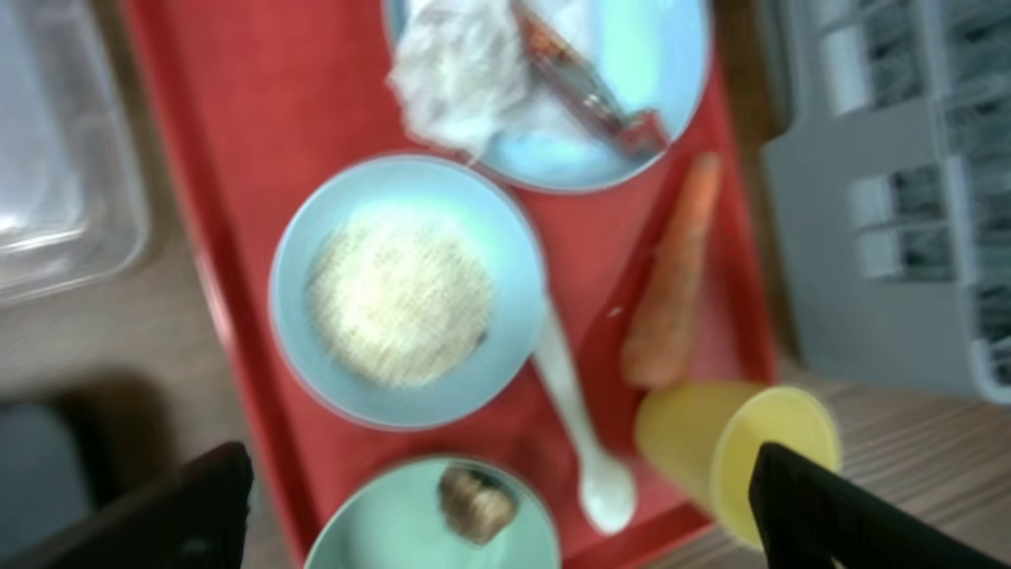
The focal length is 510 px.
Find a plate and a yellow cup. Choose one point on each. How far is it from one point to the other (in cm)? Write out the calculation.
Plate: pixel (422, 182), depth ~ 23.8 cm
Yellow cup: pixel (706, 424), depth ~ 24.0 cm
Offset in the image plane ~ 17.5 cm
Depth offset = 24.0 - 23.8 = 0.2 cm
Straight-line distance = sqrt(offset in the image plane**2 + depth offset**2) = sqrt(17.5**2 + 0.2**2) = 17.5 cm
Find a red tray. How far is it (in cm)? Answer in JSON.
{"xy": [264, 68], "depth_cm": 24.6}
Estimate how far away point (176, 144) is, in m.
0.23
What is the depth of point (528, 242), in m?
0.24
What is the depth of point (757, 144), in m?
0.34
